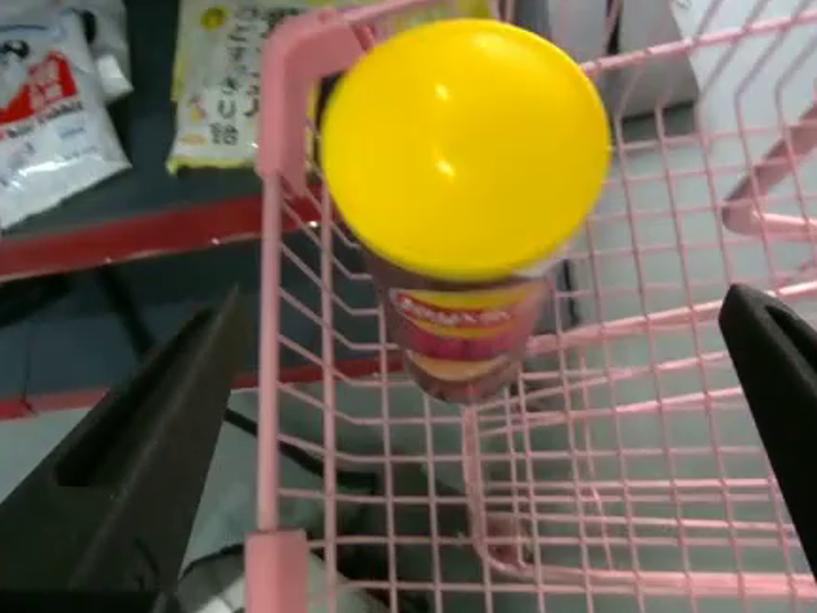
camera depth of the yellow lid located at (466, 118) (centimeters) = 14.1
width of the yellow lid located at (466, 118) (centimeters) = 6.7
